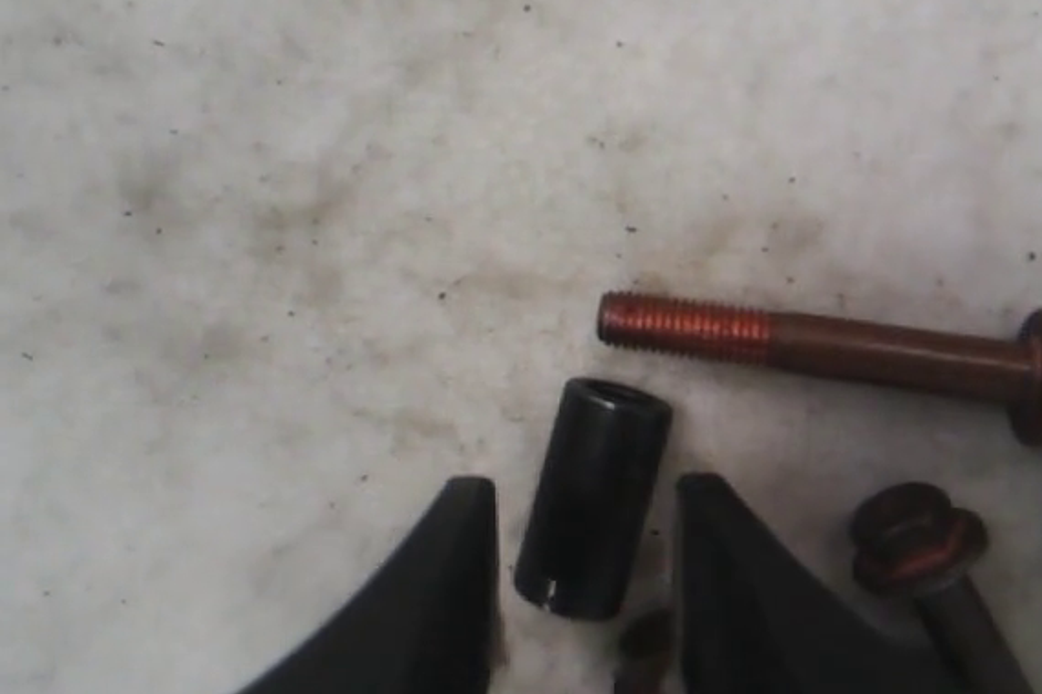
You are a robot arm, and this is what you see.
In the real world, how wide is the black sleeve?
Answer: 17 millimeters
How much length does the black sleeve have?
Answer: 36 millimeters
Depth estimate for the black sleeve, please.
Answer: 133 millimeters
